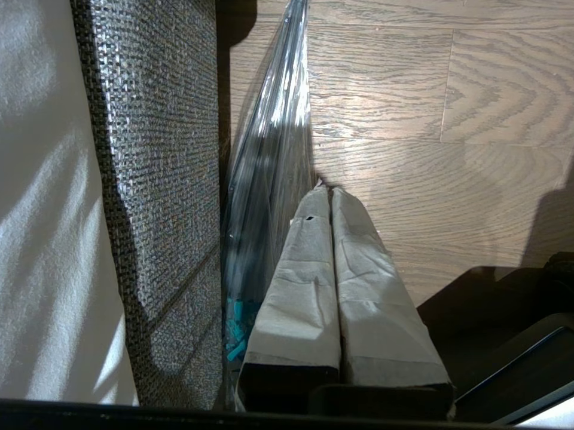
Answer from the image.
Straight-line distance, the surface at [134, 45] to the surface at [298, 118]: twenty-nine centimetres.
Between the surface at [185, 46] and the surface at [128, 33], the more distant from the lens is the surface at [185, 46].
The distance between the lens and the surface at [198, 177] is thirty-two centimetres.
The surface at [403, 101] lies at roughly forty-eight centimetres from the camera.
